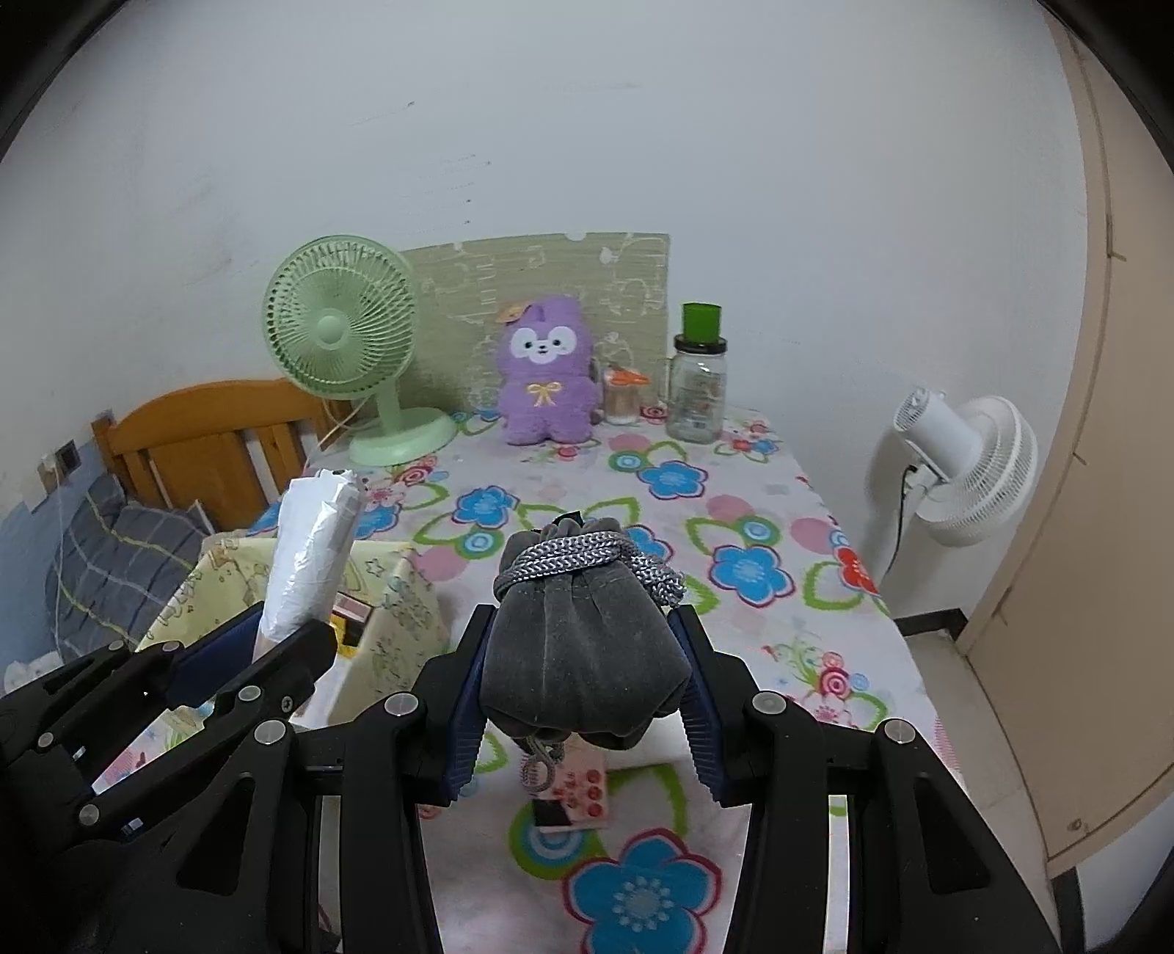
Does a 0.3 meters opening suffice to grasp the purple plush toy near <552, 395> across its width? (Y/N) Answer: Y
I'm about to grab the green-lidded jar near <698, 362>. How wide is it? Tell me briefly. Answer: The green-lidded jar near <698, 362>: about 0.076 meters.
The green-lidded jar near <698, 362> and the grey drawstring pouch near <580, 654>: distance? Tell me briefly. Answer: Roughly 0.526 meters.
